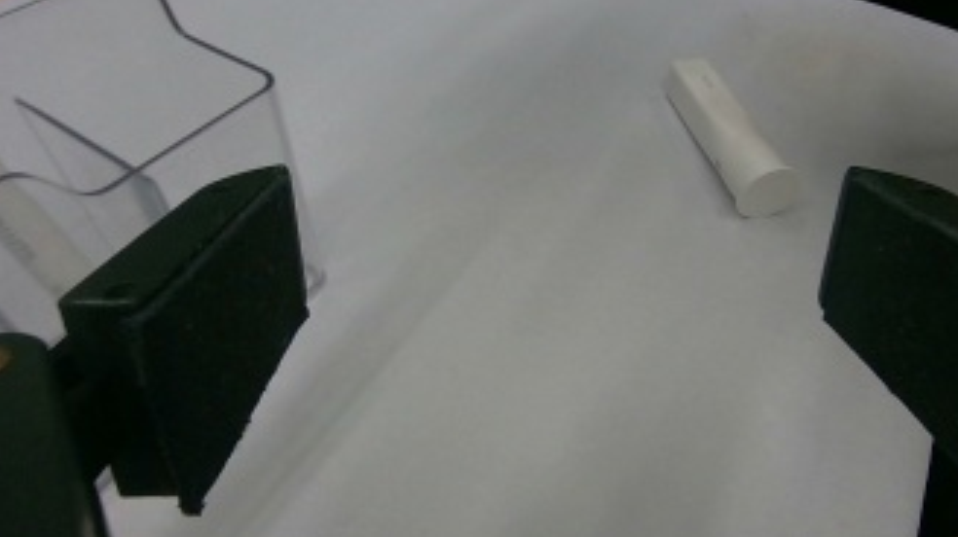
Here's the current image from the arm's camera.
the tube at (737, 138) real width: 2.4 cm
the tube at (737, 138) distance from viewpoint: 26.2 cm
